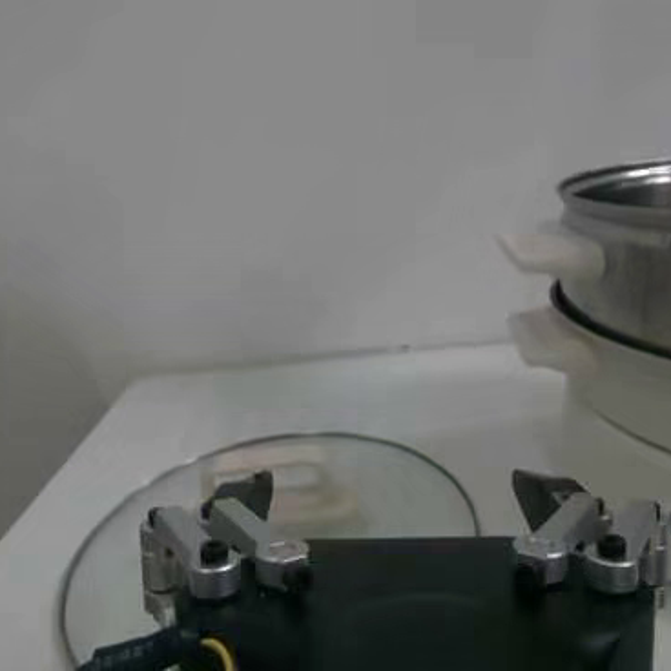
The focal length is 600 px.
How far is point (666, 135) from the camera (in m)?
0.662
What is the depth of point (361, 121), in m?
0.651
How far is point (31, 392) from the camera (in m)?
0.748
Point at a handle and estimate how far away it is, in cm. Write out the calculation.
Position in the image: (549, 345)
Endpoints: (532, 365), (571, 326)
Apparent span = sqrt((571 - 532)^2 + (365 - 326)^2) = 55 px
Physical span ≈ 3.2 cm
Distance = focal length * physical span / apparent span = 600 * 3.2 / 55 = 34.9 cm
